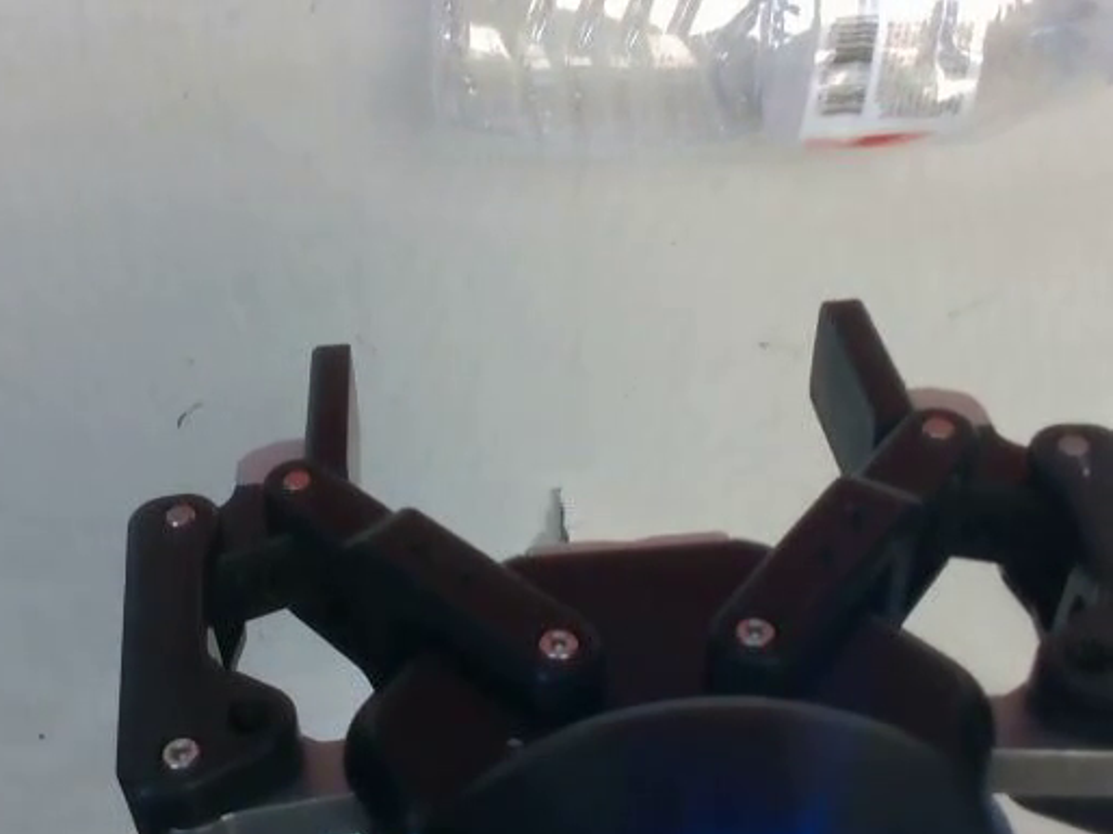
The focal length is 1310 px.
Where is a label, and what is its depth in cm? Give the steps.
Position in the image: (899, 61)
Opposite edges: (813, 69), (979, 69)
Size in pixels = 979 - 813 = 166 px
Physical size: about 4.7 cm
Distance = focal length * physical size / size in pixels = 1310 * 4.7 / 166 = 37.1 cm
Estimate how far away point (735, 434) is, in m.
0.53
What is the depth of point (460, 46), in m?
0.43
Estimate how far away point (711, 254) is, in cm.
47.8
